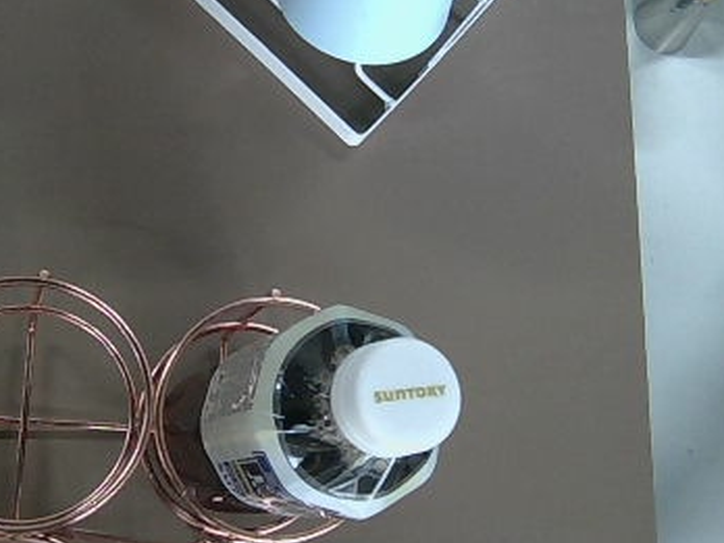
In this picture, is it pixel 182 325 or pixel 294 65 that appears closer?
pixel 182 325

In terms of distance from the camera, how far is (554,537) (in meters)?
0.479

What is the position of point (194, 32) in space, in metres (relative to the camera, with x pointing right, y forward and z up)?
(-0.083, 0.478, 0.119)

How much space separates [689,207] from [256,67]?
31.6 centimetres

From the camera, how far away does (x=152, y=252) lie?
1.484ft

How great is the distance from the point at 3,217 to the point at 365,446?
0.766ft

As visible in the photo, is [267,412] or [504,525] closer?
[267,412]

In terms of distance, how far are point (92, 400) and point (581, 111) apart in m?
0.293

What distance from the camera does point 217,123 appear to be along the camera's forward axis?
47.3 cm

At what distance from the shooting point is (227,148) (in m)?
0.472

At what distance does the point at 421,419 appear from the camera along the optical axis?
0.964ft

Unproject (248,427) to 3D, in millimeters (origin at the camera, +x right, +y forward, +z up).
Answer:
(-39, 329, -54)

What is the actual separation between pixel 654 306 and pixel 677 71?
0.161 metres

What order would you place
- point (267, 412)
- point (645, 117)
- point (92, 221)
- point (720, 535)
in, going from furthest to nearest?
point (645, 117)
point (720, 535)
point (92, 221)
point (267, 412)

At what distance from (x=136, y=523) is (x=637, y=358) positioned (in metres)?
0.263

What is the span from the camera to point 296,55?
1.590 feet

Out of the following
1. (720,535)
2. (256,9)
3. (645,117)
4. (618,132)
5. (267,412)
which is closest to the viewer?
(267,412)

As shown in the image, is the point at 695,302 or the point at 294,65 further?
the point at 695,302

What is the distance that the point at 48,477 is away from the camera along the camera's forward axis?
42.0 centimetres

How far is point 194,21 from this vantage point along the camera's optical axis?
479mm

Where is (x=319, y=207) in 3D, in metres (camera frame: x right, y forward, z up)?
(-0.021, 0.479, 0.032)

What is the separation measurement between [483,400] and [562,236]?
9.6 centimetres

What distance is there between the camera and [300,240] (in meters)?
0.473
